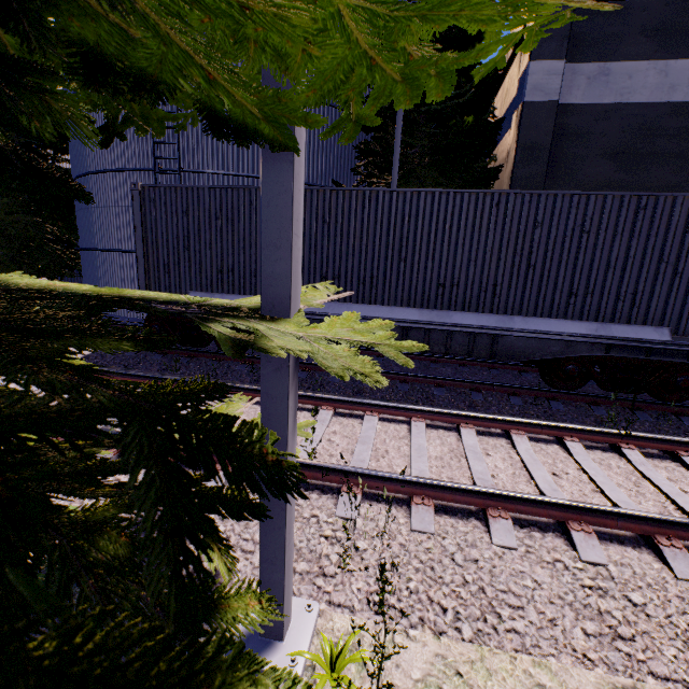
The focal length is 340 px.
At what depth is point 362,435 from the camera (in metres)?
5.20

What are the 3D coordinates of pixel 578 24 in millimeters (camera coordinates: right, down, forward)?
(6510, -8905, 9578)

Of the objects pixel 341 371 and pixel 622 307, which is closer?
pixel 341 371

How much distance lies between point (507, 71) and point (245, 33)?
616 inches

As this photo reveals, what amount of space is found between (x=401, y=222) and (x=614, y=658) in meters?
6.71

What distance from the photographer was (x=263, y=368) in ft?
6.52

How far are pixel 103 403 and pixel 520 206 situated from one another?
7595mm

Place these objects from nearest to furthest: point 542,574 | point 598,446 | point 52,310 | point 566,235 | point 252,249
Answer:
1. point 52,310
2. point 542,574
3. point 598,446
4. point 566,235
5. point 252,249

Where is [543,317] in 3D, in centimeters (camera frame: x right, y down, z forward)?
(402, -56, 697)

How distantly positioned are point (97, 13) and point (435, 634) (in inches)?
149

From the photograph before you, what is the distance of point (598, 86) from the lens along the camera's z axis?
32.1ft

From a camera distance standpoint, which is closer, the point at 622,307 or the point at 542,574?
the point at 542,574

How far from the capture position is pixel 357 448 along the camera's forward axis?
15.8ft

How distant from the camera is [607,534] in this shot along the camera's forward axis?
3514 mm

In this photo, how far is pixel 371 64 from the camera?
116 cm

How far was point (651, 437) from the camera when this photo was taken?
203 inches

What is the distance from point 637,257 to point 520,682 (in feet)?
23.4

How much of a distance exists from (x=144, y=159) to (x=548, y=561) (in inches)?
654

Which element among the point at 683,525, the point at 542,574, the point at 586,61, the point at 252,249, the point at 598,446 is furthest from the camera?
the point at 586,61

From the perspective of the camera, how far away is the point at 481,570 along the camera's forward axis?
10.0 feet

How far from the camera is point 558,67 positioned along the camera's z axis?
31.8ft

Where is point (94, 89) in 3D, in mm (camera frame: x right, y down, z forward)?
(-973, -990, 1339)
